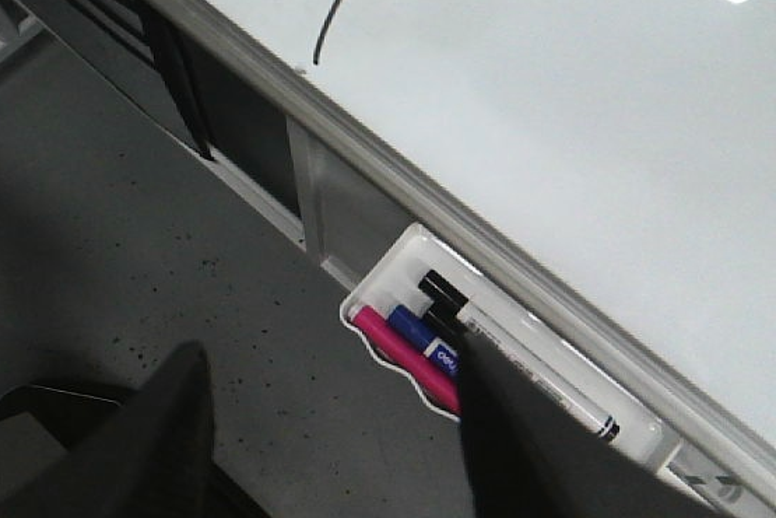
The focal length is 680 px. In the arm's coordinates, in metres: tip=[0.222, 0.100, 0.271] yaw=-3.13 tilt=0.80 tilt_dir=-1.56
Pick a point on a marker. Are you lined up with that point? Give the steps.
Marker: pixel (404, 321)
Spot straight below the gripper: (340, 511)
Offset right in the picture ~ 0.045 m
Offset up in the picture ~ 0.092 m
Picture right, in the arm's axes = (cos(yaw), sin(yaw)) = (cos(-3.13), sin(-3.13)) = (-1.000, -0.012)
Picture up, in the arm's axes = (-sin(yaw), cos(yaw)) = (0.012, -1.000)
Move = offset right * picture right + offset up * picture up = 0.045 * (-1.000, -0.012) + 0.092 * (0.012, -1.000) = (-0.044, -0.093) m
New position = tip + move = (0.222, 0.100) + (-0.044, -0.093) = (0.178, 0.007) m
Distance to move = sqrt((-0.044)**2 + (-0.093)**2) = 0.103 m
Lined up (within 0.02 m)? 0.103 >= 0.02, so no
